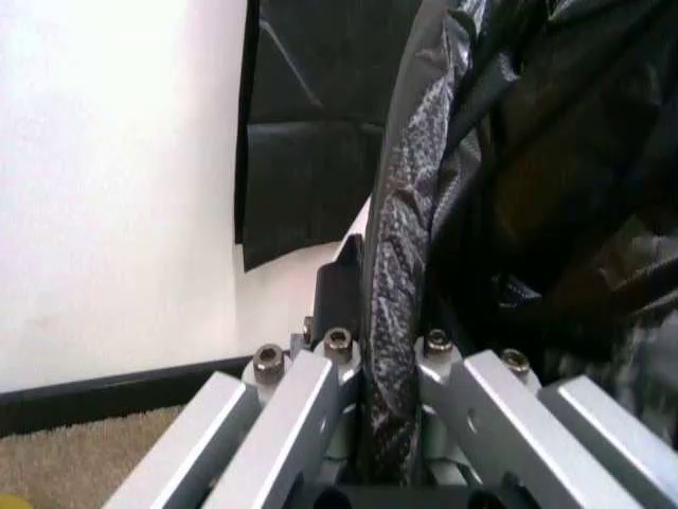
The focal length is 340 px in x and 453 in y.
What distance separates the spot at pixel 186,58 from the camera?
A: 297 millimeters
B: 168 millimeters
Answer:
A
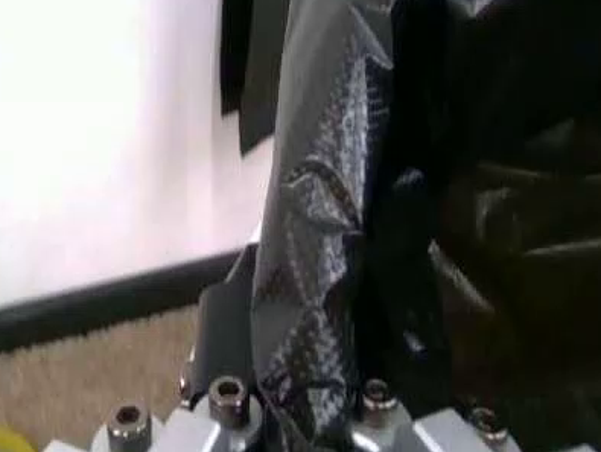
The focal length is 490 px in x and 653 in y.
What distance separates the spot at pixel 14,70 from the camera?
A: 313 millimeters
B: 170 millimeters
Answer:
A
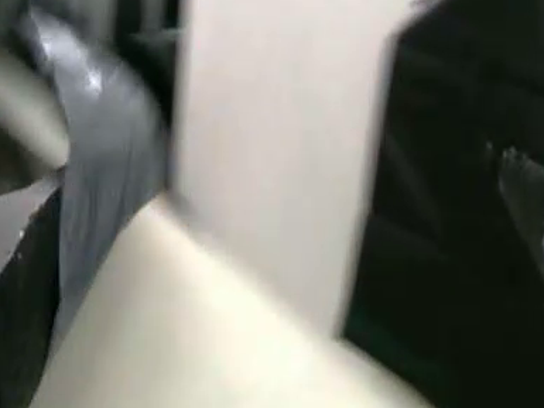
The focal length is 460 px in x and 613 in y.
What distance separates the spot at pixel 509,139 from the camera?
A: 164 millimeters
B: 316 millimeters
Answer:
B
